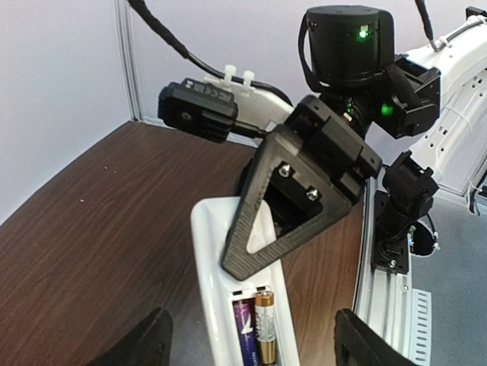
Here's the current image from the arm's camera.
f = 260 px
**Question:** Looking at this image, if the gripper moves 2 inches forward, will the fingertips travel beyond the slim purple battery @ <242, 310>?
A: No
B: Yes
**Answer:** B

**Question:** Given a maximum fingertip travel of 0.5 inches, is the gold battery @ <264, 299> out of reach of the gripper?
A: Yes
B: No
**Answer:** A

